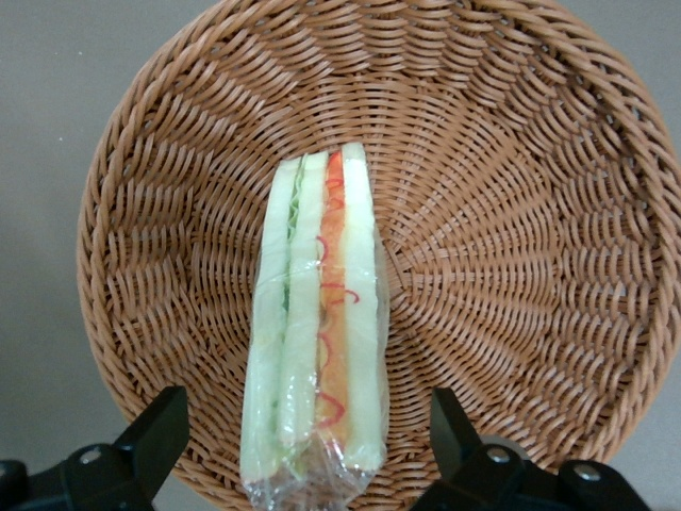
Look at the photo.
Tell me the distance from the viewpoint to the basket located at 511,213. Use cm. -> ~22.5 cm
Does the camera see point 80,452 at a greater distance than the wrapped sandwich located at 316,331? (Y/N) -> N
How far off is point 436,163 from whoever took this picture (cm)? -> ~22.3 cm
Between point 538,261 and point 6,350, what's closest to the camera? -> point 538,261
Could you work out the distance between the basket located at 511,213 and the wrapped sandwich located at 316,331 (cm)? -> ~13.5 cm
Please report the distance between the lens and point 35,120. Use cm. -> ~24.2 cm
Would point 330,96 be more than 50 cm from the camera in this shot? (Y/N) -> N
How much distance separates the camera from point 56,422 (cm)? -> ~27.5 cm
